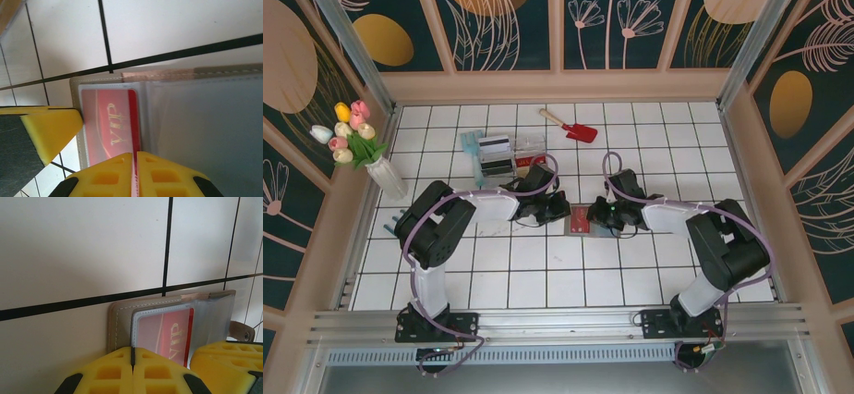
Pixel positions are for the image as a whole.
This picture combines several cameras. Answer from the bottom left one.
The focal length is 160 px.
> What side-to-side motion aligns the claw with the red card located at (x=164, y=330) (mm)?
right by 21mm
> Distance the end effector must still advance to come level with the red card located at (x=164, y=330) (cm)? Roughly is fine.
around 2cm
